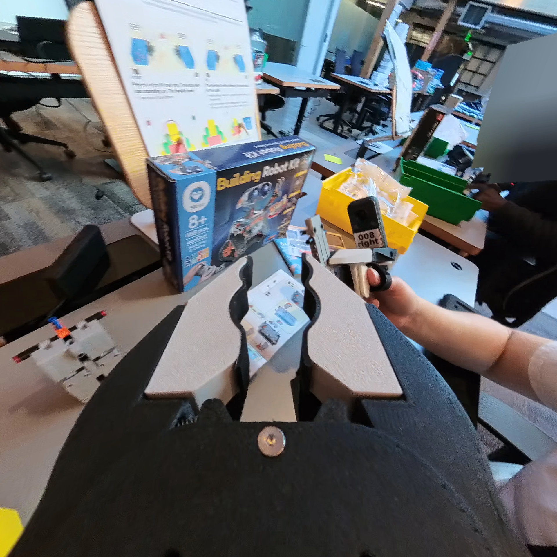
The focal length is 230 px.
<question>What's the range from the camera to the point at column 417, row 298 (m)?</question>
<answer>Somewhere near 0.328 m.</answer>
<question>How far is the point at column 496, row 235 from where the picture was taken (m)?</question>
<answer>0.978 m from the camera.</answer>
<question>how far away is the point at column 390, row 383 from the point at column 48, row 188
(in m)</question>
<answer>About 2.271 m apart.</answer>
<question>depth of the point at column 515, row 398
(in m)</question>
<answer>Close to 1.293 m.</answer>
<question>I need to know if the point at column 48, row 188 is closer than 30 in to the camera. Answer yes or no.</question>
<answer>No.</answer>
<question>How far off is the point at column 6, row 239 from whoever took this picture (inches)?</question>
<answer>48.8 in, roughly.</answer>
